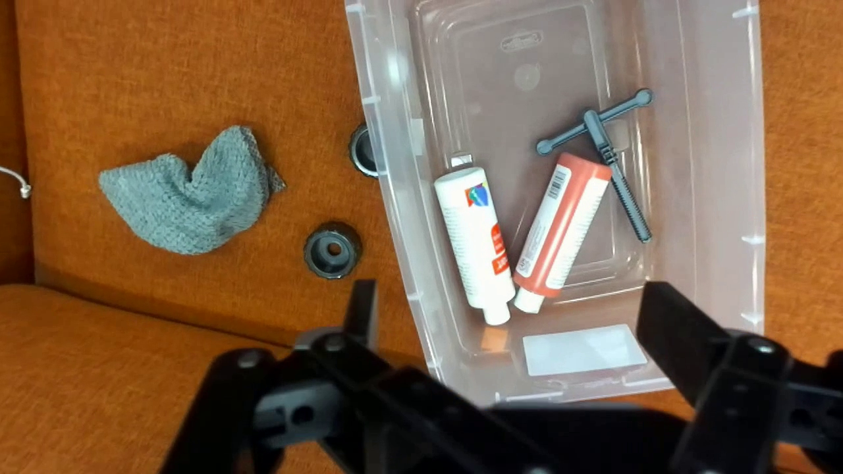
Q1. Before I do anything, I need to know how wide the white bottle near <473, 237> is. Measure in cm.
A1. It's about 5.3 centimeters across.

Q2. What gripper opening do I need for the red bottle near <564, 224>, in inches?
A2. It measures about 2.1 inches.

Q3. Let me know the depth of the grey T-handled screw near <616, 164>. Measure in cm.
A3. Estimated at 47.8 centimeters.

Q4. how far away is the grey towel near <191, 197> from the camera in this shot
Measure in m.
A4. Depth: 0.481 meters.

